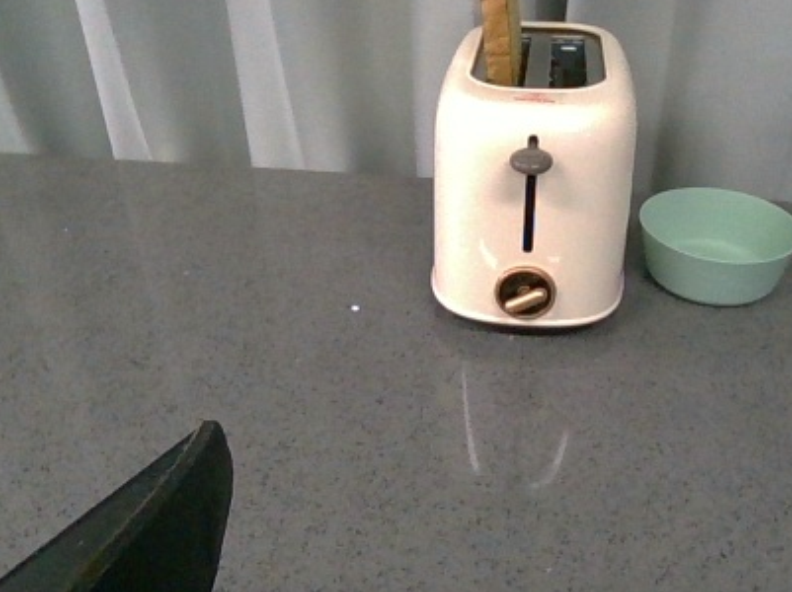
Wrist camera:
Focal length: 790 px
Query: How far is it from the fingertips to the cream toaster located at (536, 154)?
Result: 363 millimeters
